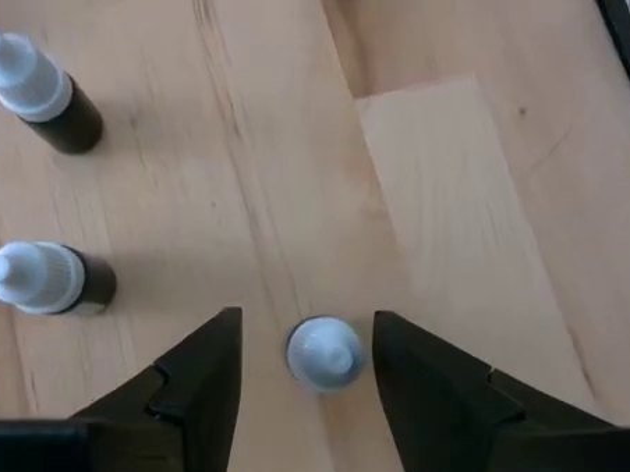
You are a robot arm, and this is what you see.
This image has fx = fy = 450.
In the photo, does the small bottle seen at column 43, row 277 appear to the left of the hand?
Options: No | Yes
Yes
